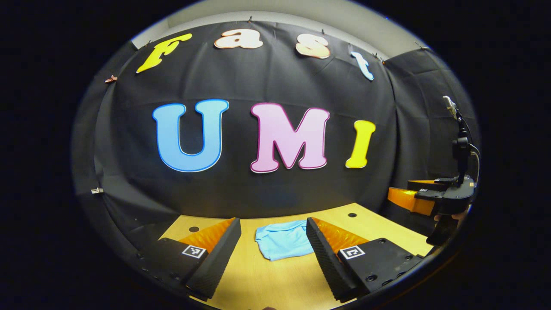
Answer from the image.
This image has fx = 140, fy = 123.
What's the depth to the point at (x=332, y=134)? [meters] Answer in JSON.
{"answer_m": 0.624}
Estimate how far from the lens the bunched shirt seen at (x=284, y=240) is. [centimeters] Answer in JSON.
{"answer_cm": 48.6}
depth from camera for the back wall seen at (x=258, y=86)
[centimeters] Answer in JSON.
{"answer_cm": 51.1}
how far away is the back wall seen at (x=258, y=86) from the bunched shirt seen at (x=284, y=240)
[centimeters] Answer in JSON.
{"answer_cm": 73.6}
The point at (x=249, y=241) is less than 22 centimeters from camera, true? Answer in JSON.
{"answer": false}
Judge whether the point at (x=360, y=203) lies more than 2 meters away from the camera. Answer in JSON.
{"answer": false}
